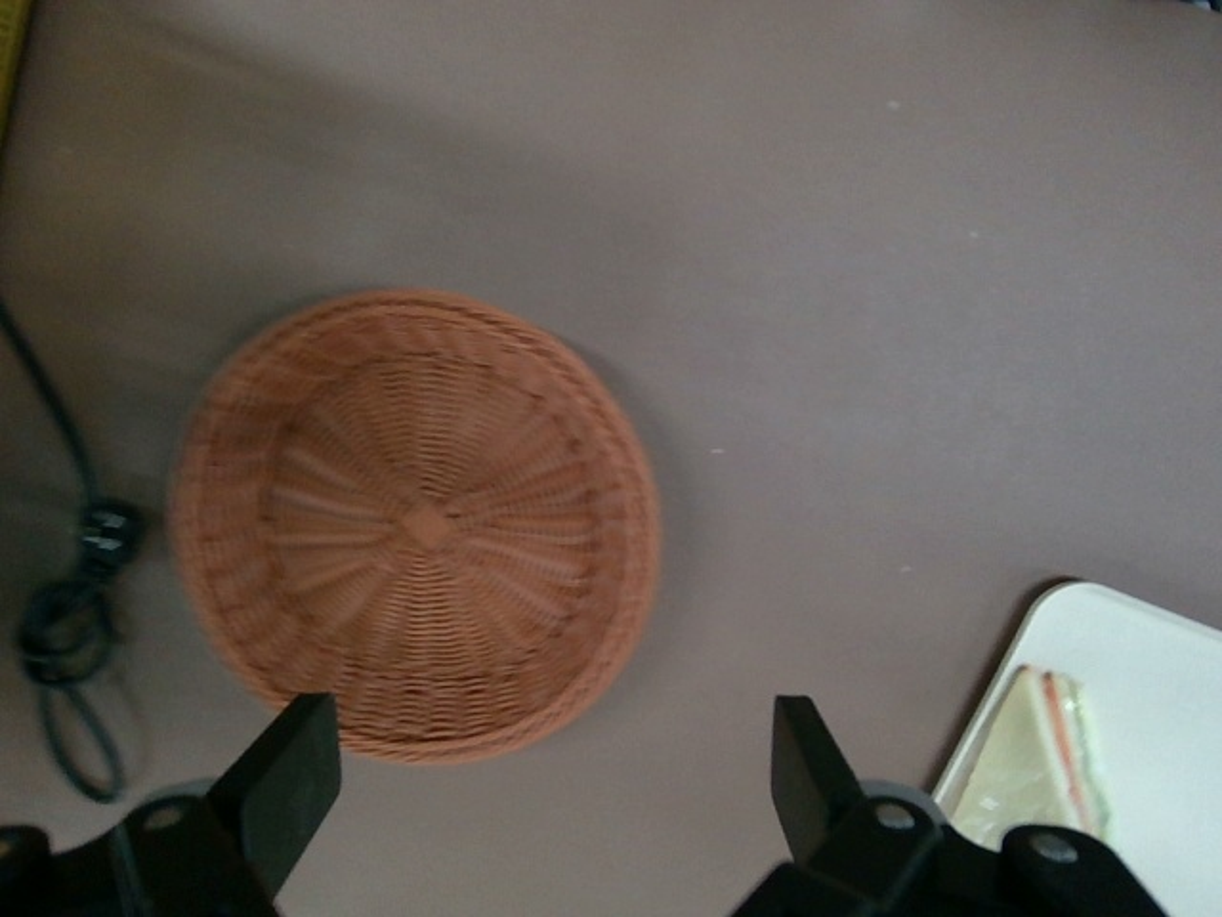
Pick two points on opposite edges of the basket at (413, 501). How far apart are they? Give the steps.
Actual size ≈ 29.4 cm
Edges: (204, 399), (633, 649)
Size in the image = sqrt((633 - 204)^2 + (649 - 399)^2) = 497 px
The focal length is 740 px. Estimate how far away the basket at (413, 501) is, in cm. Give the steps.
Distance from the camera = focal length * actual size / size in the image = 740 * 29.4 / 497 = 43.8 cm
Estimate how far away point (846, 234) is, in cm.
45.7
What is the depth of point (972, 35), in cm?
43.6
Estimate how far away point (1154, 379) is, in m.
0.469
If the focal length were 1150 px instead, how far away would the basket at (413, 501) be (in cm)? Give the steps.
Distance from the camera = focal length * actual size / size in the image = 1150 * 29.4 / 497 = 68.0 cm
